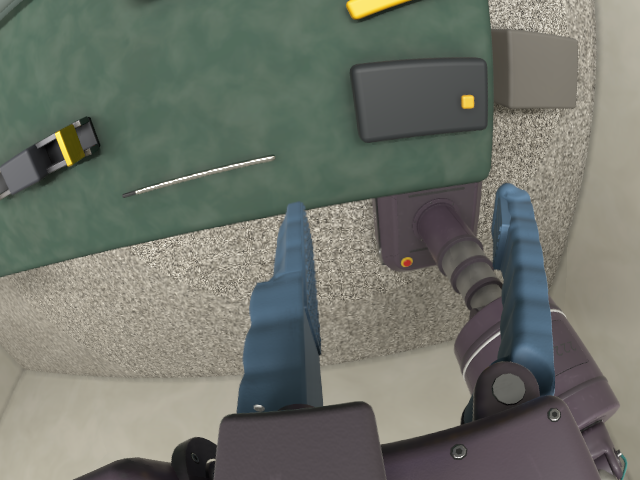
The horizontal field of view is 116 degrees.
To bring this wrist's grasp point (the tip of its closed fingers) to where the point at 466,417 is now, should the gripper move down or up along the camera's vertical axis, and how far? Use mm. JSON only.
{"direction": "down", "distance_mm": 71}

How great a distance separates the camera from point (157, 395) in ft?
6.10

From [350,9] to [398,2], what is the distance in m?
0.06

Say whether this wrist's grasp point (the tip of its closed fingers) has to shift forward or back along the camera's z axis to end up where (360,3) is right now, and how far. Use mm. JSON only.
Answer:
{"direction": "forward", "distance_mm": 84}

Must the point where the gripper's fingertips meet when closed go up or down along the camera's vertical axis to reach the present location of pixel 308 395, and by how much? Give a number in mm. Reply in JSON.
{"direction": "down", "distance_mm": 58}

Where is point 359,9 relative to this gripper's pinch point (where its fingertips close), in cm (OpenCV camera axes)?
(5.2, -25.3, 8.8)

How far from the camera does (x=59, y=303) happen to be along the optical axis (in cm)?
153.7

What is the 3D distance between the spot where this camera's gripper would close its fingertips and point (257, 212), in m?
0.27

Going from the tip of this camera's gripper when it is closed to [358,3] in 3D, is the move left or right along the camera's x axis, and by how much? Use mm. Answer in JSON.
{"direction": "right", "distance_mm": 51}

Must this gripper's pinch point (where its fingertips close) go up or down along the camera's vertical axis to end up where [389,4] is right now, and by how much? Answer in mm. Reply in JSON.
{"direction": "up", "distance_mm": 263}

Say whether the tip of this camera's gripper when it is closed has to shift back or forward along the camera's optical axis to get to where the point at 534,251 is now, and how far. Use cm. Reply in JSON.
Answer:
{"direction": "back", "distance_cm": 8.5}

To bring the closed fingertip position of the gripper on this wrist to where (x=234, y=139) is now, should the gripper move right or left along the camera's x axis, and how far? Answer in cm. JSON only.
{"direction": "left", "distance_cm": 10.5}

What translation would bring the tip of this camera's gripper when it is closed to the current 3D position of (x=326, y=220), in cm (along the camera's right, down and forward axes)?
(3.4, -7.2, 112.5)

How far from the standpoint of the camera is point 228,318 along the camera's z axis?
1.63 m

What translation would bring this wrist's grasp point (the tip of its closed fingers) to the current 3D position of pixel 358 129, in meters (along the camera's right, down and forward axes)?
(0.055, -0.128, 0.172)

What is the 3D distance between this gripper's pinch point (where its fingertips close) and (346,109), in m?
0.24

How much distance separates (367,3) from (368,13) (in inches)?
0.50

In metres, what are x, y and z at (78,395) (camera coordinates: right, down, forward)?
(-2.008, 1.293, 1.851)

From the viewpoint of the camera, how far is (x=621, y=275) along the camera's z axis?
1046 mm
